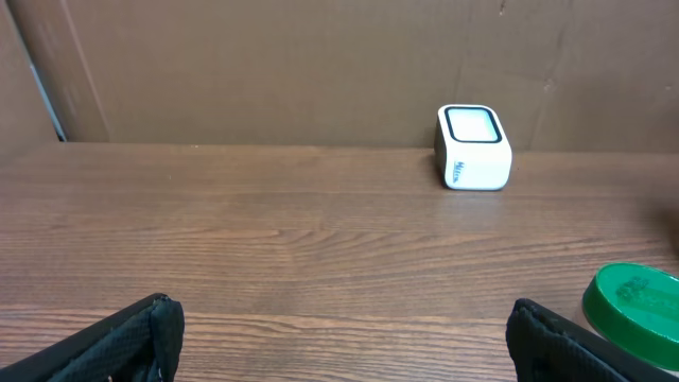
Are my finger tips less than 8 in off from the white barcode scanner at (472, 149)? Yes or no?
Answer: No.
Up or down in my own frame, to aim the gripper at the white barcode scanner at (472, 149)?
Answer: Down.
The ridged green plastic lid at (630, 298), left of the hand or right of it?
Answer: Right.
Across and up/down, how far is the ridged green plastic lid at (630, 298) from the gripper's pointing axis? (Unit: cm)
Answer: Right: 18.2 cm, down: 8.1 cm.
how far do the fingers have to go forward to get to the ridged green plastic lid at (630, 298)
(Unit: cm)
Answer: Around 9.1 cm.
